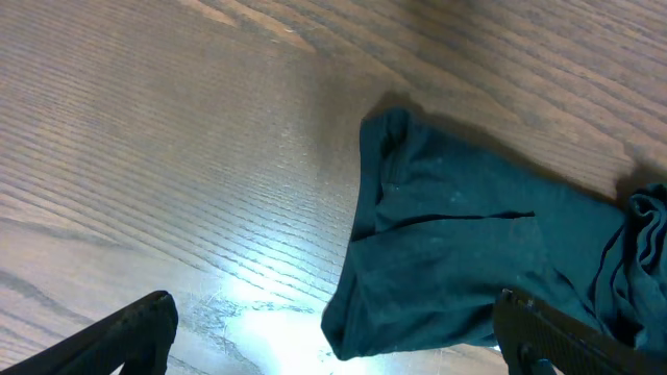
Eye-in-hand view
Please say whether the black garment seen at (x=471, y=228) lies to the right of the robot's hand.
yep
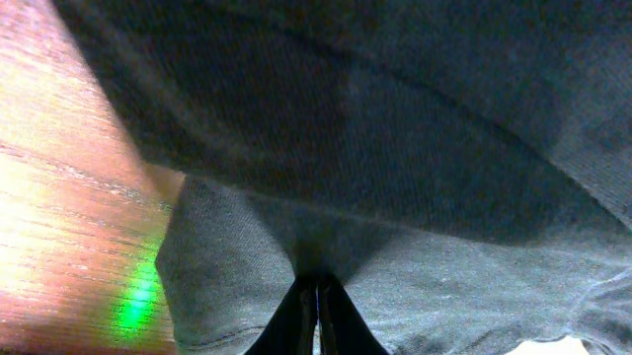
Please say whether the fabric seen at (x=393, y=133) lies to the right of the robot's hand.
yep
